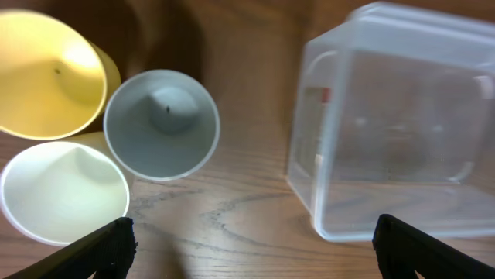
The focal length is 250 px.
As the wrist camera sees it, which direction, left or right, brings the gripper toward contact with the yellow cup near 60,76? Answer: left
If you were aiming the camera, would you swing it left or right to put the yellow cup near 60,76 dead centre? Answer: left
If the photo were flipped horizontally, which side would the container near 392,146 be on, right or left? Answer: left
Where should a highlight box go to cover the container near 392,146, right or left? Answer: right
